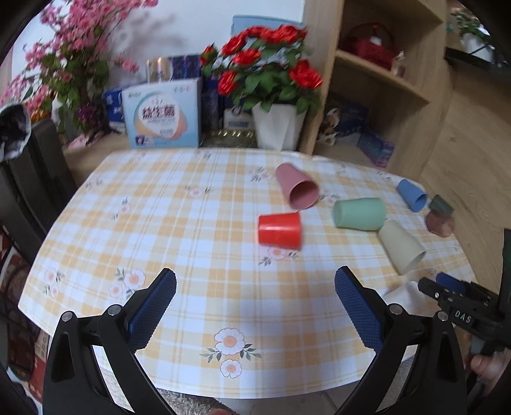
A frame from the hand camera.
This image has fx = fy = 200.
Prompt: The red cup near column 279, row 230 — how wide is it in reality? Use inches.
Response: 2.7 in.

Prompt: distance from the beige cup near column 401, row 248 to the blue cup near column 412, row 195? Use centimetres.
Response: 28.6 cm.

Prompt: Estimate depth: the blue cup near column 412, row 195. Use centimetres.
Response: 45.4 cm.

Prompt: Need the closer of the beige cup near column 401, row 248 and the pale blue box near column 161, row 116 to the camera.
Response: The beige cup.

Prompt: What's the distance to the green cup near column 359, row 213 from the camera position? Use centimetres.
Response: 34.9 cm.

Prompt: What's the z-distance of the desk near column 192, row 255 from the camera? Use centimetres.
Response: 30.5 cm.

